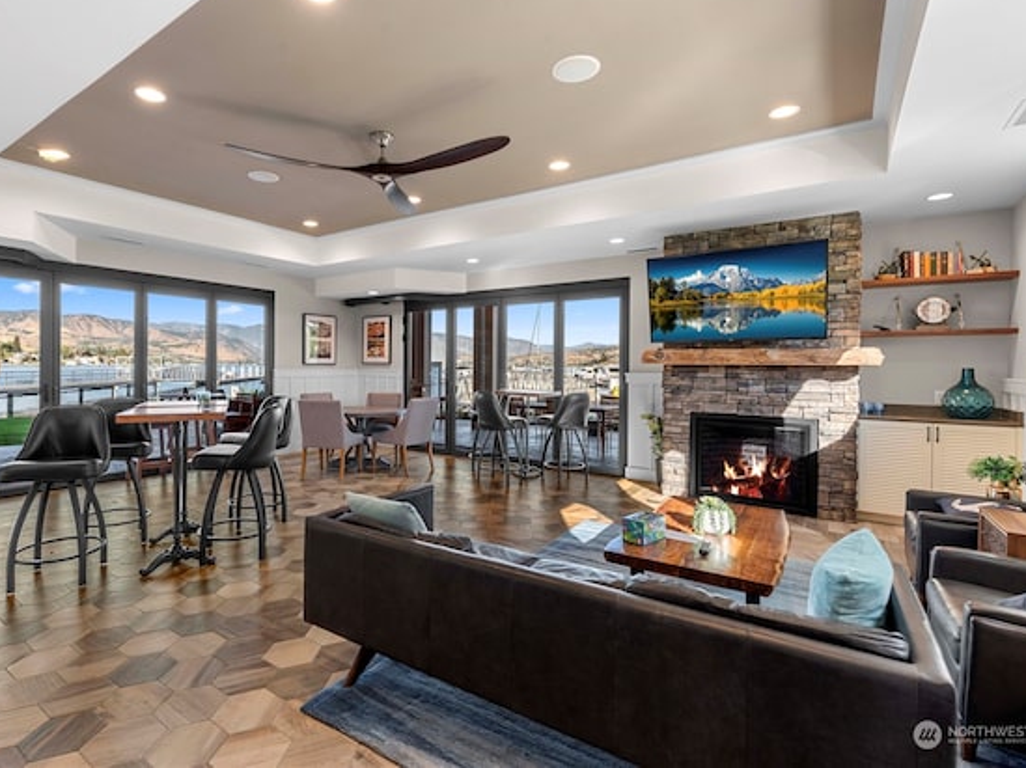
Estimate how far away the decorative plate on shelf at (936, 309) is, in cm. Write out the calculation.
Edge pixels: (915, 310), (952, 310)
Actual span ≈ 31.1 cm
Span in the image = 952 − 915 = 37 px
Focal length ≈ 540 px
Distance = focal length × actual span / span in the image = 540 × 31.1 / 37 = 453.9 cm
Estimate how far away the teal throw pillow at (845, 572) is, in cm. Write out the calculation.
Edge pixels: (863, 528), (863, 627)
Actual span ≈ 27.2 cm
Span in the image = 627 − 528 = 99 px
Distance = focal length × actual span / span in the image = 540 × 27.2 / 99 = 148.4 cm
